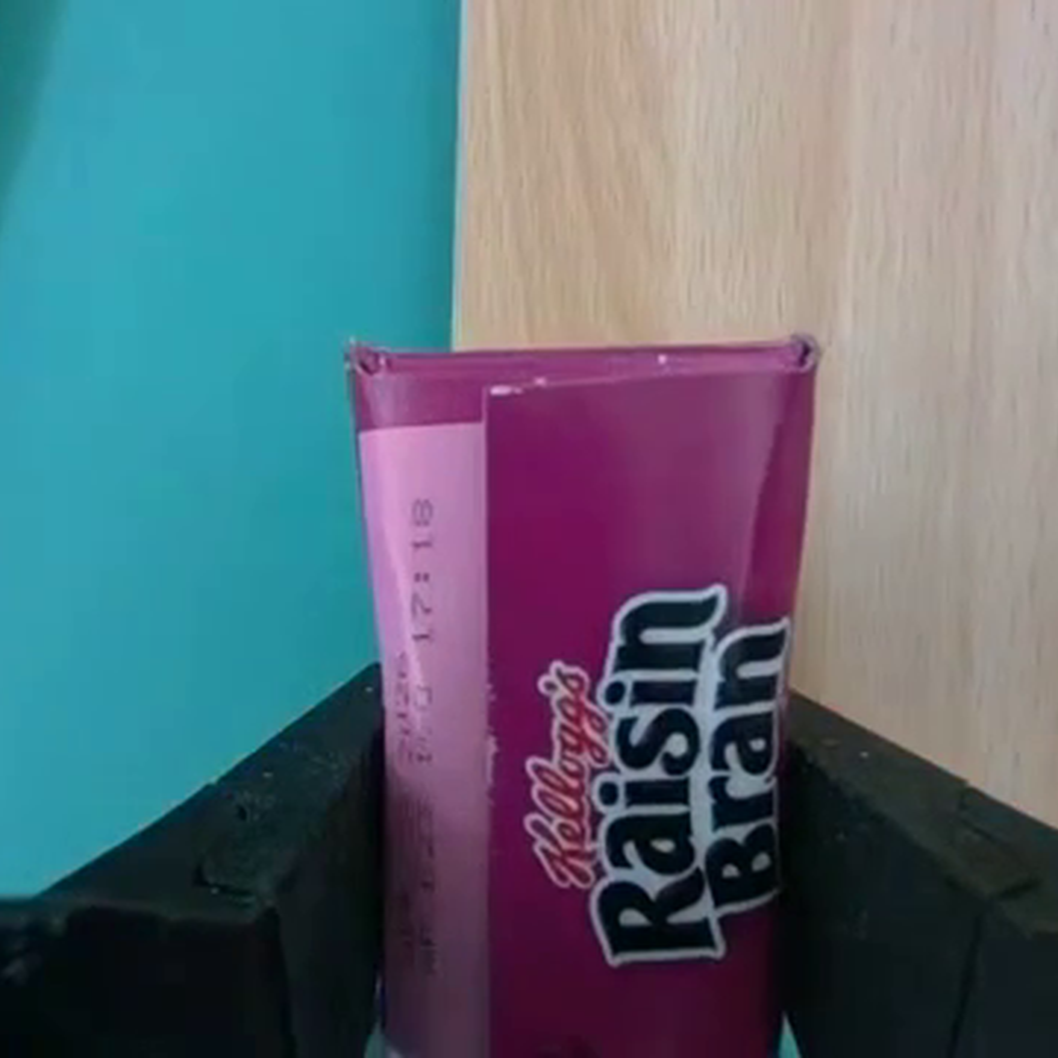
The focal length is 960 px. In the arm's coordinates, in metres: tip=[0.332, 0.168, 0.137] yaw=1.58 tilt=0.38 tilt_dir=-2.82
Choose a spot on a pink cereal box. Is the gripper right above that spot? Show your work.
Pink cereal box: at (589, 677)
Spot straight below the gripper: (564, 705)
Error right in the image ≈ 0.003 m
Error up in the image ≈ 0.008 m
Image right, in the arm's axes = (cos(yaw), sin(yaw)) = (cos(1.58), sin(1.58)) = (-0.009, 1.000)
Image up, in the arm's axes = (-sin(yaw), cos(yaw)) = (-1.000, -0.009)
Move = error right × image right + error up × image up = 0.003 × (-0.009, 1.000) + 0.008 × (-1.000, -0.009) = (-0.008, 0.003) m
Target = tip + move = (0.332, 0.168) + (-0.008, 0.003) = (0.324, 0.171) m
Length of the move = √((-0.008)² + 0.003²) = 0.009 m
Lined up (within 0.02 m)? 0.009 < 0.02, so yes
